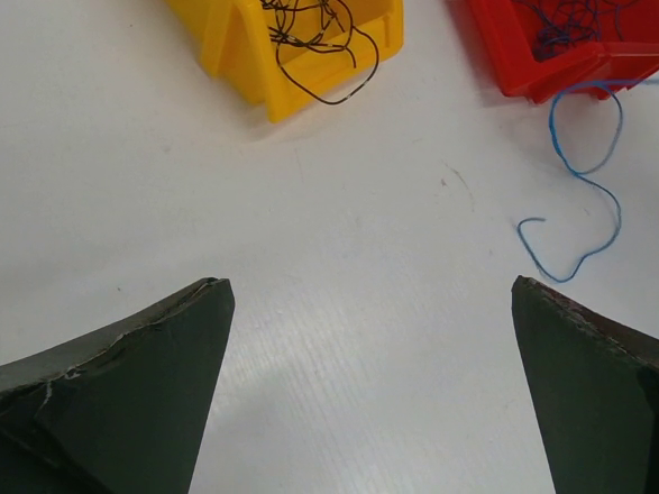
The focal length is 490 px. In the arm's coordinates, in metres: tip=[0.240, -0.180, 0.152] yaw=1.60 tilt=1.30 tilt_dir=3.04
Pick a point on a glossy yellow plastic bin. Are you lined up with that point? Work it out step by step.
Glossy yellow plastic bin: at (214, 2)
Going straight down, the gripper lands at: (269, 350)
Error right in the picture ≈ -0.057 m
Error up in the picture ≈ 0.159 m
Picture right, in the arm's axes = (cos(yaw), sin(yaw)) = (cos(1.60), sin(1.60)) = (-0.029, 1.000)
Picture up, in the arm's axes = (-sin(yaw), cos(yaw)) = (-1.000, -0.029)
Move = error right · picture right + error up · picture up = -0.057 · (-0.029, 1.000) + 0.159 · (-1.000, -0.029) = (-0.157, -0.062) m
New position = tip + move = (0.240, -0.180) + (-0.157, -0.062) = (0.083, -0.242) m
Distance to move = √((-0.157)² + (-0.062)²) = 0.169 m
Lined up (within 0.02 m)? 0.169 ≥ 0.02, so no
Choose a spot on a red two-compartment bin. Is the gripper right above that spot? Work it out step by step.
Red two-compartment bin: at (524, 81)
Going straight down, the gripper lands at: (269, 350)
Error right in the picture ≈ 0.166 m
Error up in the picture ≈ 0.204 m
Picture right, in the arm's axes = (cos(yaw), sin(yaw)) = (cos(1.60), sin(1.60)) = (-0.029, 1.000)
Picture up, in the arm's axes = (-sin(yaw), cos(yaw)) = (-1.000, -0.029)
Move = error right · picture right + error up · picture up = 0.166 · (-0.029, 1.000) + 0.204 · (-1.000, -0.029) = (-0.209, 0.160) m
New position = tip + move = (0.240, -0.180) + (-0.209, 0.160) = (0.031, -0.020) m
Distance to move = √((-0.209)² + 0.160²) = 0.263 m
Lined up (within 0.02 m)? 0.263 ≥ 0.02, so no
